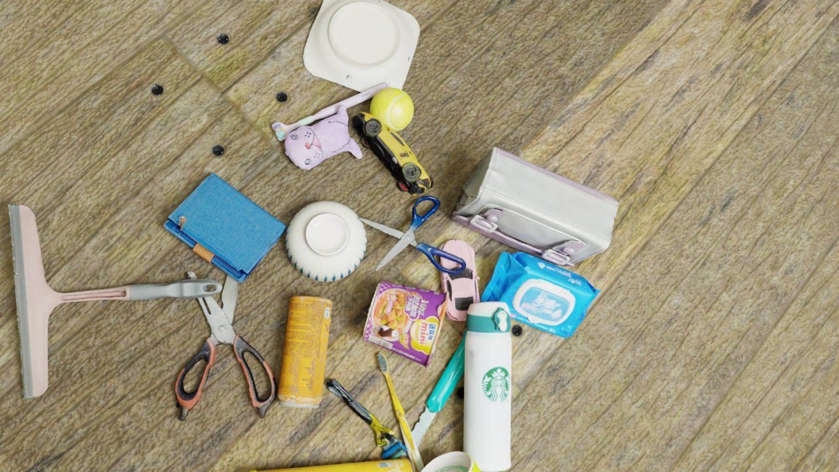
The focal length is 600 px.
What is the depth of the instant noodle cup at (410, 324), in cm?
82.9
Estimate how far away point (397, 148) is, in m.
0.87
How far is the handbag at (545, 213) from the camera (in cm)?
86.7
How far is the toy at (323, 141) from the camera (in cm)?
88.6
